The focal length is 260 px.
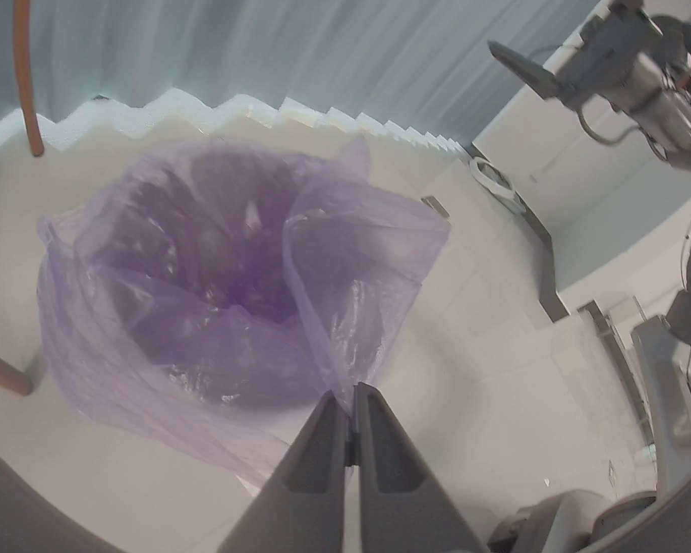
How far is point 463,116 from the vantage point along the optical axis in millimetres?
1345

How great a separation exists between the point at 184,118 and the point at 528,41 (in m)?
1.648

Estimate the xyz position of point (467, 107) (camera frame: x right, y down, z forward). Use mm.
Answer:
(726, -985, 1261)

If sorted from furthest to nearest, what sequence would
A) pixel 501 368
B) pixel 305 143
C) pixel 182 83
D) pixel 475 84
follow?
pixel 475 84, pixel 305 143, pixel 501 368, pixel 182 83

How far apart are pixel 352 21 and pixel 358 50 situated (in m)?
0.111

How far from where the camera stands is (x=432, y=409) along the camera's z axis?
463 millimetres

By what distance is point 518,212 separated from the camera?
159.6cm

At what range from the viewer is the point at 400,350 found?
0.504 m

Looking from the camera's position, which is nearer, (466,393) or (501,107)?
(466,393)

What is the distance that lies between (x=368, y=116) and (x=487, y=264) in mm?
766

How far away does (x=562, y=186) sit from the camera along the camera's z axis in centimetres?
146.4

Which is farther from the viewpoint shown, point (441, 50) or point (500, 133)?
point (500, 133)

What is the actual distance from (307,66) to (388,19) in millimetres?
290

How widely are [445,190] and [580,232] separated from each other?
1.023 meters

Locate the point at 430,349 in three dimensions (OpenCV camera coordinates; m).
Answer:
(0.184, 0.161, 0.546)

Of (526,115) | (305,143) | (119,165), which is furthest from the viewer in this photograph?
(526,115)

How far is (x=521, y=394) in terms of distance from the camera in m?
0.621

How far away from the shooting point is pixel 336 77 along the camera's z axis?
0.710m

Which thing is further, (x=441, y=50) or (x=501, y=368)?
(x=441, y=50)

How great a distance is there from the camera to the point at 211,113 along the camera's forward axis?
0.568 meters

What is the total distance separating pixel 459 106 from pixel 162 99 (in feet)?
4.676

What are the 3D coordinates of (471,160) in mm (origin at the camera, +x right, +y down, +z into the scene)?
(919, -829, 1671)

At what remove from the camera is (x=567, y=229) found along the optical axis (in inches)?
58.12
